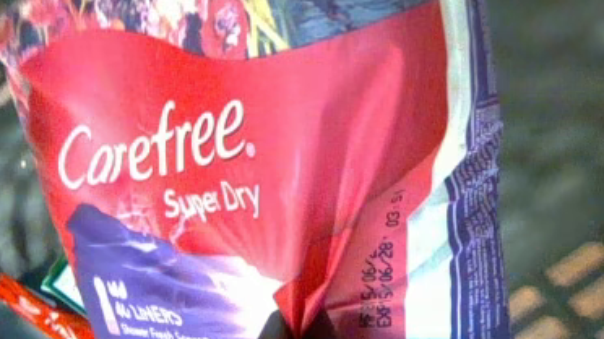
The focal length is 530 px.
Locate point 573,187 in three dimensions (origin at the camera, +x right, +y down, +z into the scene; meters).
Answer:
(0.134, 0.009, 0.259)

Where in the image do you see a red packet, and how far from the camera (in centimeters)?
[43, 320], 29.1 centimeters

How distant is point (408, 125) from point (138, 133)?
0.052m

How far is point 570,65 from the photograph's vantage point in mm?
242

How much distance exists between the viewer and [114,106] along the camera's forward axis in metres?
0.104

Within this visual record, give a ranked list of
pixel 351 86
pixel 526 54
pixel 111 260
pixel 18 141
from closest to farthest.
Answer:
pixel 351 86
pixel 111 260
pixel 526 54
pixel 18 141

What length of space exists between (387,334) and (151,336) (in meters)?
0.049

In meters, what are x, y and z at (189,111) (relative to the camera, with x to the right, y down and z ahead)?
(-0.021, -0.011, 0.098)

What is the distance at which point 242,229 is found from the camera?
0.095 metres

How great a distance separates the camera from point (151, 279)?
0.349ft

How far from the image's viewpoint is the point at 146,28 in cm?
9.9

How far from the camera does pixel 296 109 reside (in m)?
0.087

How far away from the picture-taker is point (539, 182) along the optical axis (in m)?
0.260

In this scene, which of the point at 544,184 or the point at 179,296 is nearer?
the point at 179,296

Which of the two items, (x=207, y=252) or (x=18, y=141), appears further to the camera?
(x=18, y=141)

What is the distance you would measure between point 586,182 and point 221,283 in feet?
0.730

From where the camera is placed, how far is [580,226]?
0.846 feet

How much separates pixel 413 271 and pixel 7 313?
28.7 cm
